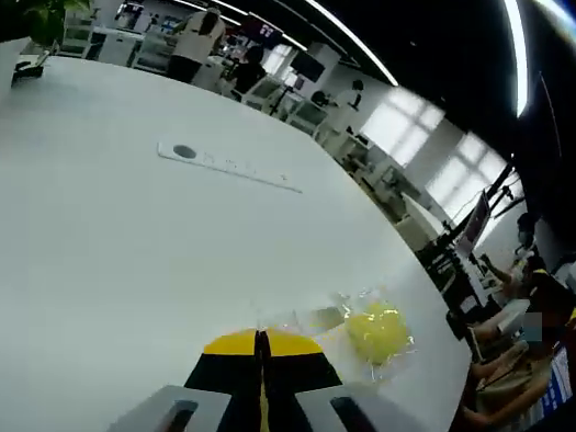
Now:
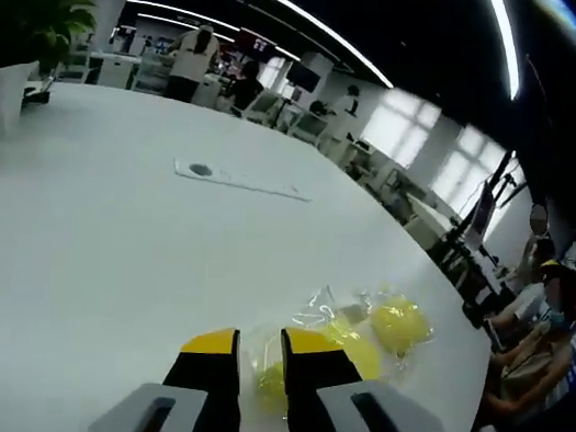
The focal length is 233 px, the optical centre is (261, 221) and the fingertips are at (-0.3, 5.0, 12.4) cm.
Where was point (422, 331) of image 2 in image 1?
[402, 342]
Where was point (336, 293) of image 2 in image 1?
[313, 294]
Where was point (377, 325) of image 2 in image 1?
[355, 331]
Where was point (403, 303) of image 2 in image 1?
[384, 310]
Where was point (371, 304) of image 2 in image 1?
[349, 308]
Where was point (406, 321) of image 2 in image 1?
[385, 331]
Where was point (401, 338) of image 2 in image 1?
[378, 347]
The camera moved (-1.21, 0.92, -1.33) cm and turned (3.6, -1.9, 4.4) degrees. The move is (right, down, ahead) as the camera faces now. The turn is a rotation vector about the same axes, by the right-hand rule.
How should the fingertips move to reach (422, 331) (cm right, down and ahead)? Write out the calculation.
Match in image 1: (402, 342)
Lens distortion: too large to triangulate
Depth by eye ≈ 22.3 cm
Right of the camera ≈ 21.0 cm
Down from the camera ≈ 14.3 cm
Offset = (right, down, depth) - fingertips = (21.0, 14.3, 22.3) - (-0.3, 5.0, 12.4) = (21.3, 9.3, 9.9) cm
Between the fingers? no
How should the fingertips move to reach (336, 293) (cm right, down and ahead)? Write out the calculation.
Match in image 1: (313, 294)
Lens distortion: too large to triangulate
Depth by eye ≈ 27.9 cm
Right of the camera ≈ 9.7 cm
Down from the camera ≈ 9.2 cm
Offset = (right, down, depth) - fingertips = (9.7, 9.2, 27.9) - (-0.3, 5.0, 12.4) = (10.0, 4.2, 15.5) cm
Between the fingers? no
